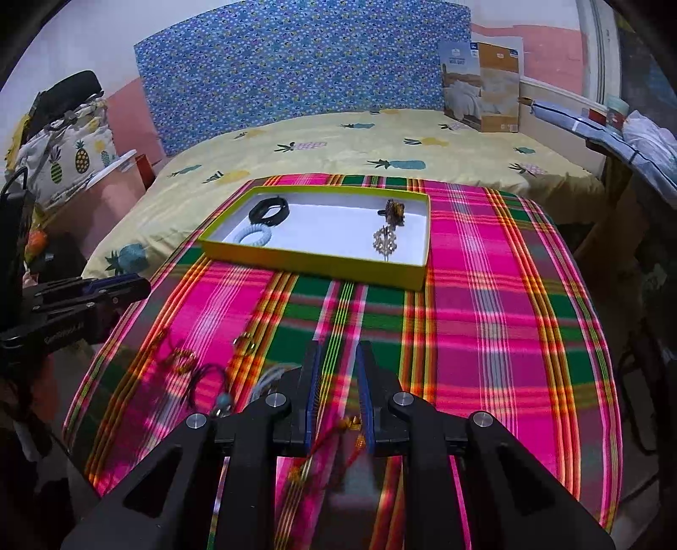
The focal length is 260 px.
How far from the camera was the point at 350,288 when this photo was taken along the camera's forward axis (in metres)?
0.263

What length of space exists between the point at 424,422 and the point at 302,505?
0.439ft

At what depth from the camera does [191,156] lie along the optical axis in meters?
1.049

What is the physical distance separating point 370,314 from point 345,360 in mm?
52

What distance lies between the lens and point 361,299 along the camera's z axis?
0.252 meters

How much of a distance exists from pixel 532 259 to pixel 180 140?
1.675 metres

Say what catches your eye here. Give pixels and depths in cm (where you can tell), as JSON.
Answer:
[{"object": "black cord", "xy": [207, 380]}, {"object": "gold ring", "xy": [245, 341]}, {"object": "red cord", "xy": [334, 443]}, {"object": "yellow-green tray", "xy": [312, 262], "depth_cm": 26.5}]

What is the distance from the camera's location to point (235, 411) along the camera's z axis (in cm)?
18.1

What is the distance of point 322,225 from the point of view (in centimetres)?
34.7

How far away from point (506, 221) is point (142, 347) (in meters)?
0.506

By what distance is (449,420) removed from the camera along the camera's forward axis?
7.0 centimetres

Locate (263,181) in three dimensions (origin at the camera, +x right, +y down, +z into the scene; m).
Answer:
(-0.148, -0.208, 0.486)

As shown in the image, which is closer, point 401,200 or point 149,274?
point 401,200

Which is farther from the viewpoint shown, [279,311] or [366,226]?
[366,226]

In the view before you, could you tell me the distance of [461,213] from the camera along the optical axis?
348 millimetres

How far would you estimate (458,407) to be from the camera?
0.167m

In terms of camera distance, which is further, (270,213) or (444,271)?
(270,213)

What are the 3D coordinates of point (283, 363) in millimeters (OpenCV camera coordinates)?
(-45, 67, 210)
